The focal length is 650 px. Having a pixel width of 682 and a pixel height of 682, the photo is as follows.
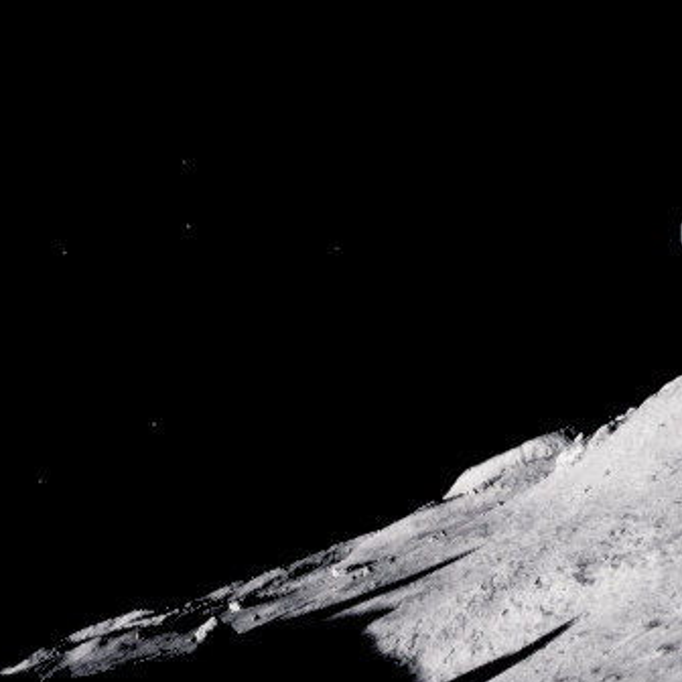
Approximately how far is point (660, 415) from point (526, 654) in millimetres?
49869

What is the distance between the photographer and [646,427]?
65.8 m

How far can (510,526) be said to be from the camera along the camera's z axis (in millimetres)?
71934

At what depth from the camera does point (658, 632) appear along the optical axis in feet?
39.2

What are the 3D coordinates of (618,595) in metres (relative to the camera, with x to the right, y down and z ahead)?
(11.36, 10.50, 23.92)

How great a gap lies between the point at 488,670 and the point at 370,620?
1397 inches

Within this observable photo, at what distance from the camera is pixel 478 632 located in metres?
33.9

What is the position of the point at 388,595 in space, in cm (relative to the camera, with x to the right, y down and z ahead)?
(533, 2875, 6920)

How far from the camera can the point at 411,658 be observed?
35995mm

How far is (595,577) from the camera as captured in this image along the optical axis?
30002 millimetres

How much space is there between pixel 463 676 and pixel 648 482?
93.3 ft

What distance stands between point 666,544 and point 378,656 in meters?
21.8

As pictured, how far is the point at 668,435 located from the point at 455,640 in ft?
112

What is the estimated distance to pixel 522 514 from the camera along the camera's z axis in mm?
74548

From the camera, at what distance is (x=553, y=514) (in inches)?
2485

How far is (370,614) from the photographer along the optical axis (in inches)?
2478

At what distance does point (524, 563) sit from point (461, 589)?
21.0 ft

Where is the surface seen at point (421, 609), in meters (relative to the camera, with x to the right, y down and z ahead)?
(6.29, 21.41, 48.29)
